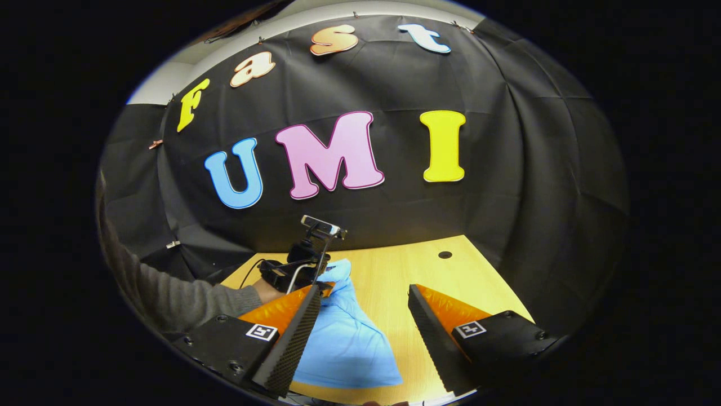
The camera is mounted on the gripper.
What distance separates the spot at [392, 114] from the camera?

approximately 54.8 cm

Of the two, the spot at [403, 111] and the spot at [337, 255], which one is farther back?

the spot at [337, 255]

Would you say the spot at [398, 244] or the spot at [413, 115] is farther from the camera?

the spot at [398, 244]

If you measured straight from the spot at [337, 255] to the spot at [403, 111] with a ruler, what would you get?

approximately 74.4 cm

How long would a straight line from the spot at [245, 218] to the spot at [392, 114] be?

approximately 81.6 cm

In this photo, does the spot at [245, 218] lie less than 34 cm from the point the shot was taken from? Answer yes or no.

no

